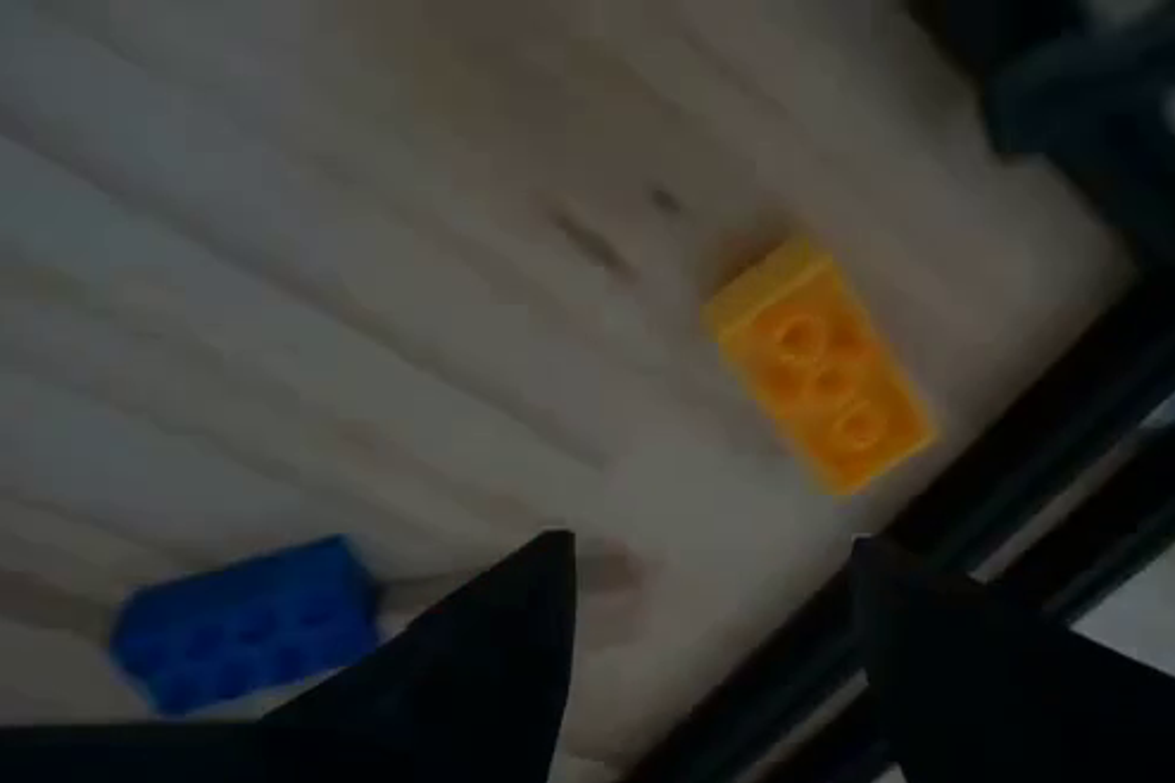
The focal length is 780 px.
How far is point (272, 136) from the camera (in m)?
0.163
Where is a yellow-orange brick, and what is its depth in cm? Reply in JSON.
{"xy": [788, 320], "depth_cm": 18.5}
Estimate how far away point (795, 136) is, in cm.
18.0
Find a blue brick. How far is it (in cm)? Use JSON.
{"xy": [227, 631], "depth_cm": 21.0}
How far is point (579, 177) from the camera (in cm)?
17.8
